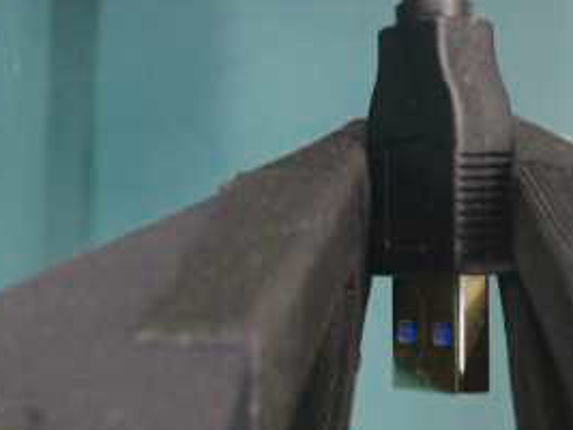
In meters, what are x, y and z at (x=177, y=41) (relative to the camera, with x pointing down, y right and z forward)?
(-0.026, -0.016, 0.204)

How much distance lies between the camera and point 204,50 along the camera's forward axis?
0.205 m

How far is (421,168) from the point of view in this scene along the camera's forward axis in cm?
14.3

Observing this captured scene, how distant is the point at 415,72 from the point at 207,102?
0.221 ft

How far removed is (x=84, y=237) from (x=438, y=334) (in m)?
0.079

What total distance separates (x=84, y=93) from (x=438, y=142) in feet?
0.260

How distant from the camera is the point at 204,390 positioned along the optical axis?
3.03 inches

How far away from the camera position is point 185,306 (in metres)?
0.088

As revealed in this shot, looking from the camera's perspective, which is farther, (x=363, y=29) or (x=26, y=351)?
(x=363, y=29)

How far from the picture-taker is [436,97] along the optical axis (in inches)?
5.57

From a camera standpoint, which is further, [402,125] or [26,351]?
[402,125]

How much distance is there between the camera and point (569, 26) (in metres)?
0.208

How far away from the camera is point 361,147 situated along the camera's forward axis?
0.471 feet

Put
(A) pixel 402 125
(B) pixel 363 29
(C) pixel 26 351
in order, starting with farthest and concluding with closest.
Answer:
(B) pixel 363 29, (A) pixel 402 125, (C) pixel 26 351

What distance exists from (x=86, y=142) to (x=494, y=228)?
0.276ft

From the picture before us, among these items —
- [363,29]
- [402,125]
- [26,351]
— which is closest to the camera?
[26,351]

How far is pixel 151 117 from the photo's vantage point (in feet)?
0.676

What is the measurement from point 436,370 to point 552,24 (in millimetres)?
82

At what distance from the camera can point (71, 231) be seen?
208mm

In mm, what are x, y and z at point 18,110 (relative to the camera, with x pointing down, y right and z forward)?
(-15, -39, 204)

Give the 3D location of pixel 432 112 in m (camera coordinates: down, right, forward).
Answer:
(-0.011, 0.015, 0.142)

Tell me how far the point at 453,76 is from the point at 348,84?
2.64 inches
